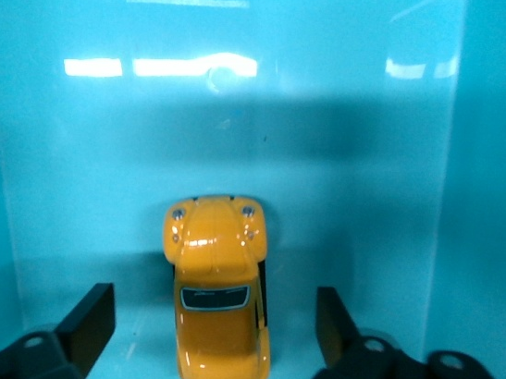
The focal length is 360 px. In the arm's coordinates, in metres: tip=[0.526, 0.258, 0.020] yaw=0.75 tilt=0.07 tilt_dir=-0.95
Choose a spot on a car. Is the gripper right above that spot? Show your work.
Car: at (217, 316)
Where the gripper would land: (216, 308)
Offset right in the image ≈ 0.001 m
Offset up in the image ≈ 0.000 m
Image right, in the arm's axes = (cos(yaw), sin(yaw)) = (cos(0.75), sin(0.75)) = (0.732, 0.682)
Image up, in the arm's axes = (-sin(yaw), cos(yaw)) = (-0.682, 0.732)
Move = offset right · image right + offset up · image up = 0.001 · (0.732, 0.682) + 0.000 · (-0.682, 0.732) = (0.001, 0.001) m
Target = tip + move = (0.526, 0.258) + (0.001, 0.001) = (0.527, 0.259) m
Length of the move = √(0.001² + 0.001²) = 0.001 m
Lined up (within 0.02 m)? 0.001 < 0.02, so yes
